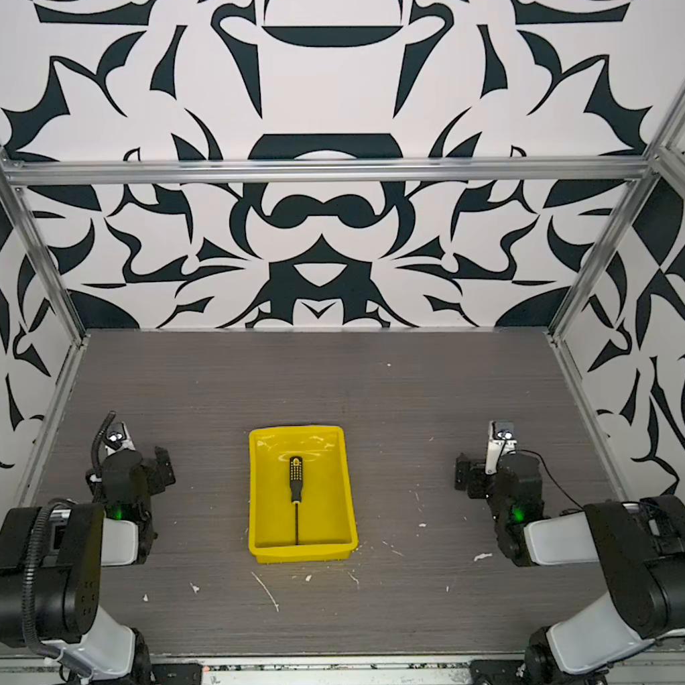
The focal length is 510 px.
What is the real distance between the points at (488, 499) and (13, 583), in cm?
68.2
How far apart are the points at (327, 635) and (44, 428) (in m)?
0.748
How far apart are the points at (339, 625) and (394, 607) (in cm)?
9.5
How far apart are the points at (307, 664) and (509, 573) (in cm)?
37.9
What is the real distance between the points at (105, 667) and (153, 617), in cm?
22.6
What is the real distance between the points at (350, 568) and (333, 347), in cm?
55.2
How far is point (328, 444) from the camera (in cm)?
100.6
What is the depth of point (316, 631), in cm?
81.3
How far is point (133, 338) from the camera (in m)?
1.271
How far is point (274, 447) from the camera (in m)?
1.010
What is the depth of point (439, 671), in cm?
77.1
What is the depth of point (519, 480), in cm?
73.2
